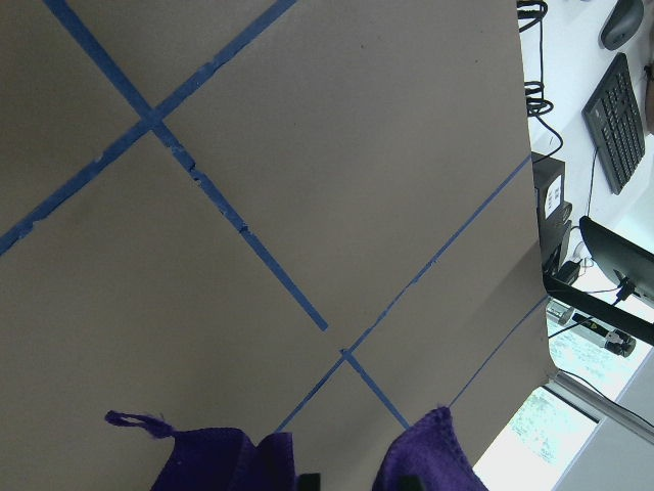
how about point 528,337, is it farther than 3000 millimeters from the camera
No.
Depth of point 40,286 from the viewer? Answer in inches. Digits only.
13.2
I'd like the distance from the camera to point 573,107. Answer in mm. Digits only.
935
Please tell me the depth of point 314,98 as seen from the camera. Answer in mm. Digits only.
416
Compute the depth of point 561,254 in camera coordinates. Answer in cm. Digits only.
114.9
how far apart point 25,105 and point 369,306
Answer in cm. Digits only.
43.1
